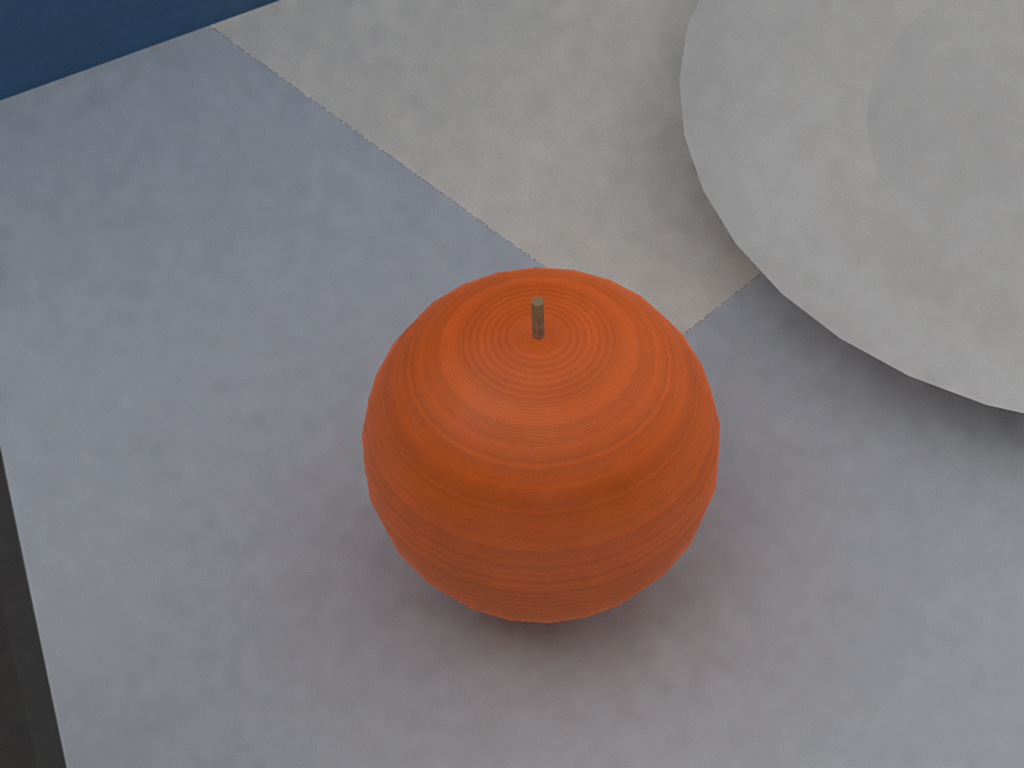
The spot at pixel x=488, y=465 lies at roughly 70.1 centimeters from the camera.
The picture puts the spot at pixel x=79, y=633 at a depth of 74.9 centimeters.
Looking through the camera, the spot at pixel x=422, y=389 is about 71.0 centimeters away.
A straight line from the spot at pixel x=79, y=633 to the spot at pixel x=488, y=465 would be 10.6 centimeters long.
